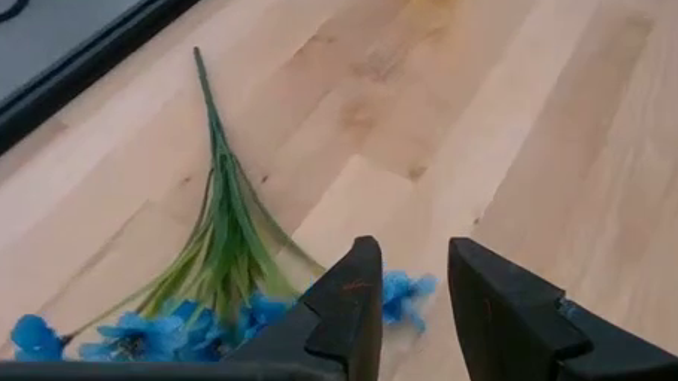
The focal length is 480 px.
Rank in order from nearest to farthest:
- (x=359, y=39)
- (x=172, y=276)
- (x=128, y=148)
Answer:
1. (x=172, y=276)
2. (x=128, y=148)
3. (x=359, y=39)

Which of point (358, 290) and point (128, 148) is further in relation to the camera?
point (128, 148)

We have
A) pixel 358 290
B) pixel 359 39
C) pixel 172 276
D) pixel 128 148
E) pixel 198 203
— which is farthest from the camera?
pixel 359 39

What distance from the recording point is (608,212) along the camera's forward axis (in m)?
0.293

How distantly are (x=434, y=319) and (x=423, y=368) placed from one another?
0.027m

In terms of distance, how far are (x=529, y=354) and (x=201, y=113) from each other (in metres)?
0.327

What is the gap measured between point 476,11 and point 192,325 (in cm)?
33.4

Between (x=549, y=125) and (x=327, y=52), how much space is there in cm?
17.9

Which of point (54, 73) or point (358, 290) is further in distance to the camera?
point (54, 73)

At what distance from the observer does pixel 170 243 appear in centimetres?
30.0

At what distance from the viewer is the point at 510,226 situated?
11.47 inches

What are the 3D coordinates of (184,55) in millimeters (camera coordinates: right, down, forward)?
(-123, -108, 391)

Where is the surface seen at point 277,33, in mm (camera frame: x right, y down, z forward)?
(-50, -130, 400)

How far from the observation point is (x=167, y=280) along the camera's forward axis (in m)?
0.275

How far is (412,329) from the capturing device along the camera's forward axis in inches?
10.31

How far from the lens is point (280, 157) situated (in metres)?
0.330

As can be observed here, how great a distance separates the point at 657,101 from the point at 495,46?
0.127 meters

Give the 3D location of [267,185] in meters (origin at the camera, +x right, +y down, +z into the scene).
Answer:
(-0.046, -0.004, 0.318)

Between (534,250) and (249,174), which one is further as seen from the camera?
(249,174)

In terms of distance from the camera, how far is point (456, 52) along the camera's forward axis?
14.88 inches

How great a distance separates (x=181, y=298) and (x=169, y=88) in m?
0.178

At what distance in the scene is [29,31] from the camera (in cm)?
185.1

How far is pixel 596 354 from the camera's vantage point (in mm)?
56
